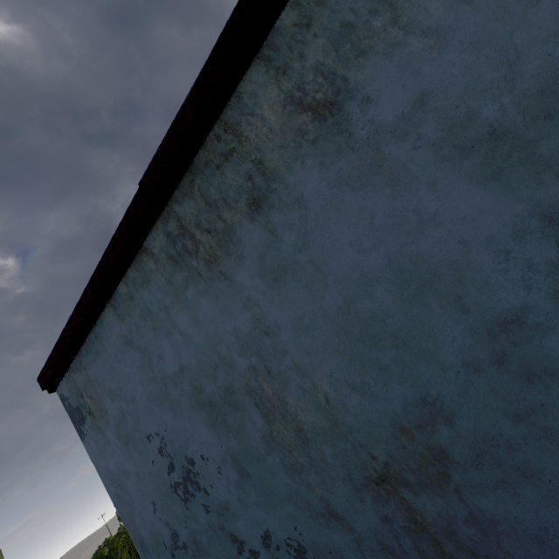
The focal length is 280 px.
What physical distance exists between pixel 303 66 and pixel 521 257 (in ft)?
5.22

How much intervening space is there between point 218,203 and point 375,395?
1.67m

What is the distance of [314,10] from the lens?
1636 millimetres

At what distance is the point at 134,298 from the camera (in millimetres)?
2617

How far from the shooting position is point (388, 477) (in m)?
1.67

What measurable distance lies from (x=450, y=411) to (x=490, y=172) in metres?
1.23

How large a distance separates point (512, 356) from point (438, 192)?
877mm

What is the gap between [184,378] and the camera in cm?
240

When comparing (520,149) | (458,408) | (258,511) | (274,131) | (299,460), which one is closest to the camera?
(520,149)

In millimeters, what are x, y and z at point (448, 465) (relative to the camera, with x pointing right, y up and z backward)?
(917, -1012, -1517)

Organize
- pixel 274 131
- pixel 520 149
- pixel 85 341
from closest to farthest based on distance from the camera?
1. pixel 520 149
2. pixel 274 131
3. pixel 85 341

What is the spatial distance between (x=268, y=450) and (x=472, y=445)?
1.30 metres

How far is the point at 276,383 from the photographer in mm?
1978

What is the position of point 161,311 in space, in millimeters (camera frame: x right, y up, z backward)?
(-1044, -281, -2465)

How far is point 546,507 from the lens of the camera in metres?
1.34

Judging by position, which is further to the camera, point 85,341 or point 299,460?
point 85,341

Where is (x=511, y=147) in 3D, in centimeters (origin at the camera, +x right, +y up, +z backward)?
(106, 61, -128)

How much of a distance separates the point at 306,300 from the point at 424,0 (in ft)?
5.50

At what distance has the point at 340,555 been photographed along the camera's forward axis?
6.11ft

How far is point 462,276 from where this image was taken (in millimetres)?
1413

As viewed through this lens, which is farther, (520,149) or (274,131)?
(274,131)

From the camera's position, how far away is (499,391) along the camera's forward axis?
138 centimetres
